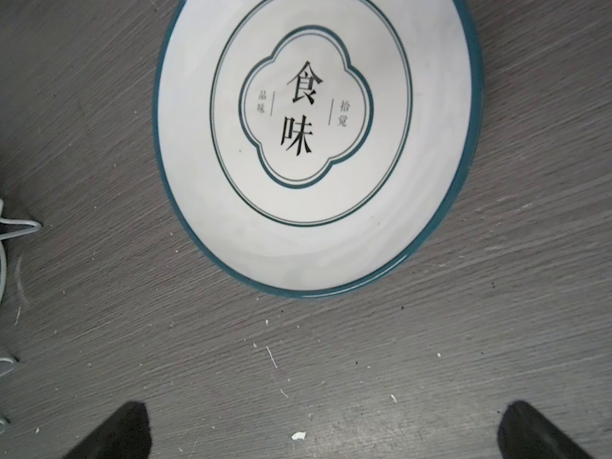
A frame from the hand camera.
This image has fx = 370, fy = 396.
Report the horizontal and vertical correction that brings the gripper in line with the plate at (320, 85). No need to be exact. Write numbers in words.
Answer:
Ten millimetres left, fifty-one millimetres up.
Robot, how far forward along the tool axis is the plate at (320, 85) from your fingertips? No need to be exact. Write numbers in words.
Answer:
One hundred seventy-one millimetres.
